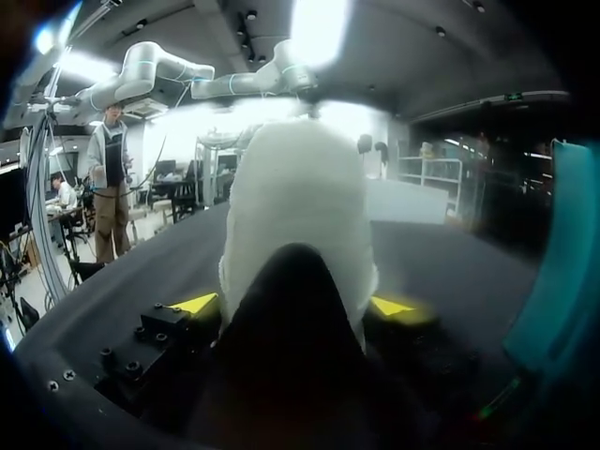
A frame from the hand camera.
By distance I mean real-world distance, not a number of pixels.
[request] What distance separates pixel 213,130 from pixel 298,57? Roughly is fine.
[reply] 156 cm.
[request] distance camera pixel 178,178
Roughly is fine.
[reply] 185 cm.
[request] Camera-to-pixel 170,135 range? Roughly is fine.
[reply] 399 cm.
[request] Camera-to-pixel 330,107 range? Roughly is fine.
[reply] 418 cm.
